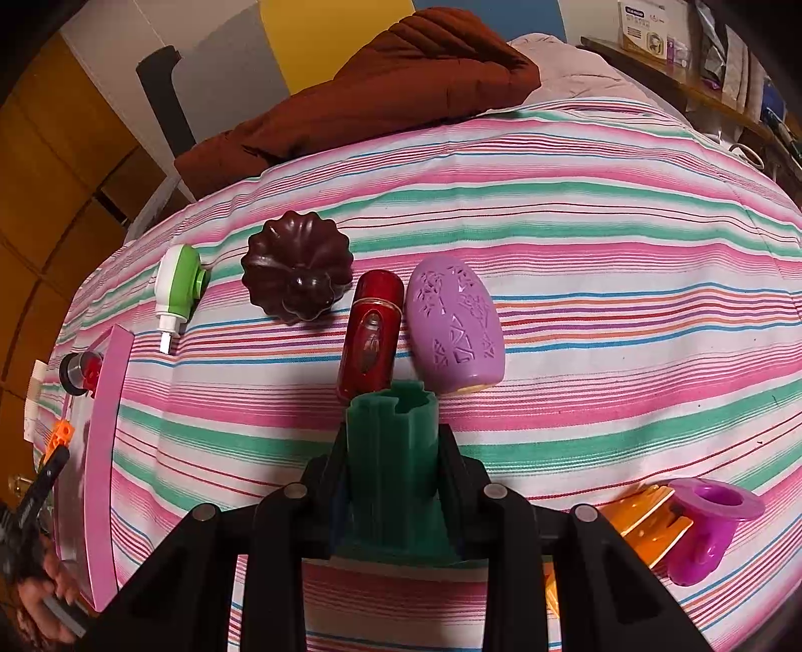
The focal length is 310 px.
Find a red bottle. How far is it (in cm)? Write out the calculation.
Location: (371, 336)
Edge pixels: (345, 333), (397, 341)
Apparent size = √((397 - 345)² + (341 - 333)²) = 53 px
True size ≈ 2.5 cm
Distance from the camera = focal length · true size / apparent size = 310 · 2.5 / 53 = 14.6 cm
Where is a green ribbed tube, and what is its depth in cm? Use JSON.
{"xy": [391, 442], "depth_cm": 9.2}
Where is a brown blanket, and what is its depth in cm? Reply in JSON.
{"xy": [376, 96], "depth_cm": 22.8}
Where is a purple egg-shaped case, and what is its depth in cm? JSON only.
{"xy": [454, 324], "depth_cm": 13.0}
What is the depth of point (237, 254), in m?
0.234
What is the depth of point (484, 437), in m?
0.128
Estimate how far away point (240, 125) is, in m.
0.314
